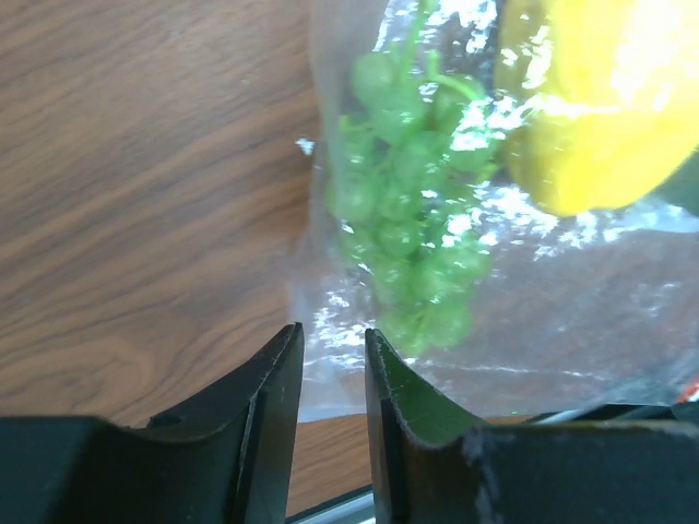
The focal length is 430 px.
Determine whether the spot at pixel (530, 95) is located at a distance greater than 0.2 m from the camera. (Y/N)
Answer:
N
